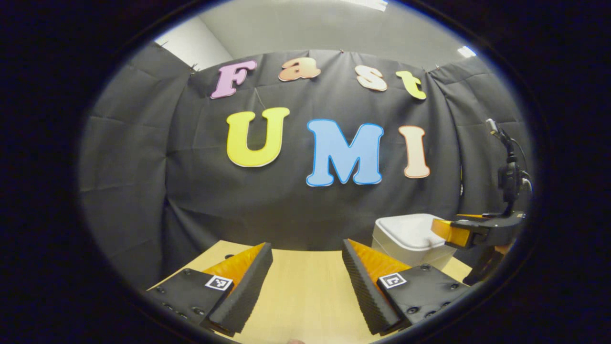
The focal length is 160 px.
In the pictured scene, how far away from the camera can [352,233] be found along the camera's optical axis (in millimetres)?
595

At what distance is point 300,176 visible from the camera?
1.899 ft

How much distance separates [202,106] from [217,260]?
83.7cm

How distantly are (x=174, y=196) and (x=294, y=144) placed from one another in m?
0.72

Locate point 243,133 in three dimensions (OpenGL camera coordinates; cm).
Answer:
(-24.3, 20.0, -57.0)

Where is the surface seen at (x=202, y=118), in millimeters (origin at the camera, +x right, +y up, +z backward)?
(-494, 323, -582)

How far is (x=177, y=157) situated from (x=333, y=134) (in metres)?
0.77

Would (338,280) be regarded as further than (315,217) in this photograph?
No

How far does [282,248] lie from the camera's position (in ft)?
1.99

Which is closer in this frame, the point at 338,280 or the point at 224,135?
the point at 338,280

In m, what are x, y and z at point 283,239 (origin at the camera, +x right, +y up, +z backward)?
(-0.080, -0.310, -0.601)

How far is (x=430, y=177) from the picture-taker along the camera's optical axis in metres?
0.50

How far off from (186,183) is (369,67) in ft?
3.72

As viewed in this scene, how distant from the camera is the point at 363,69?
530 mm

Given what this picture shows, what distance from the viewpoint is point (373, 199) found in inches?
22.80

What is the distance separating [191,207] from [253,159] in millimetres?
452

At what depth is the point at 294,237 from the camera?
1.970 ft

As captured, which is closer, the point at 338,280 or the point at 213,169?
the point at 338,280

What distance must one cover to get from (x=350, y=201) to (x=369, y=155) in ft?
0.73

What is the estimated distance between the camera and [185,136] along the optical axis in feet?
1.93

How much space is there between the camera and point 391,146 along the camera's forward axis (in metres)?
0.55
